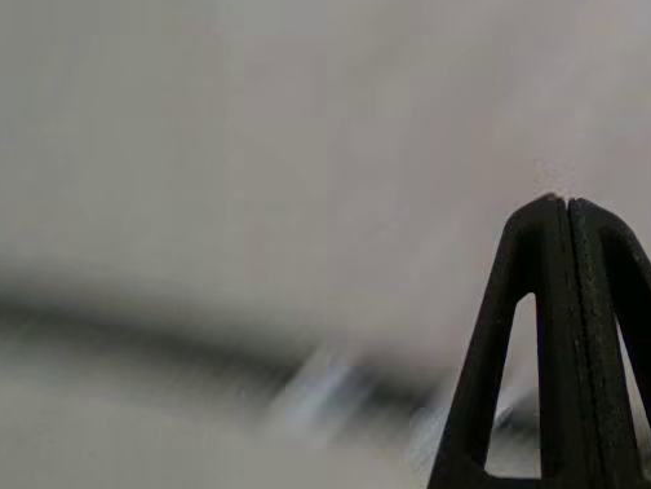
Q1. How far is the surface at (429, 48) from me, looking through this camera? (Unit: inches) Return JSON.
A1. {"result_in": 11.2}

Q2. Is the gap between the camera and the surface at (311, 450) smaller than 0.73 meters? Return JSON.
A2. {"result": true}

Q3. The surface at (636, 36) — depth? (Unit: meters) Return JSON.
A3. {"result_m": 0.261}

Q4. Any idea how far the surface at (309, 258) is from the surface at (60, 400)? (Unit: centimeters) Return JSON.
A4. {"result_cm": 15.5}

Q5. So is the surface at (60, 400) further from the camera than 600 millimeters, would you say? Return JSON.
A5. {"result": false}

